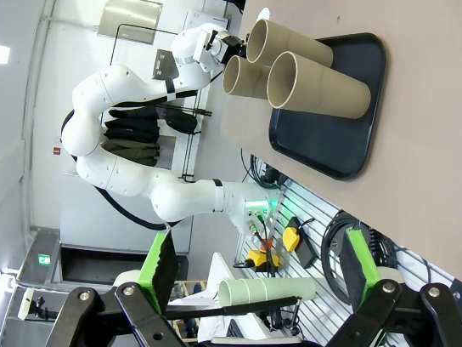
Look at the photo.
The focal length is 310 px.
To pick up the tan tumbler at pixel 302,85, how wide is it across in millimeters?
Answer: 71
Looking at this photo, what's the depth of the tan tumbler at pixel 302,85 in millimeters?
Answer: 412
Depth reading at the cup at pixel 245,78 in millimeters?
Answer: 623
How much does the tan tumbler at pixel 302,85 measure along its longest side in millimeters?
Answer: 170
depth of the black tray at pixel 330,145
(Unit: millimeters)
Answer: 571
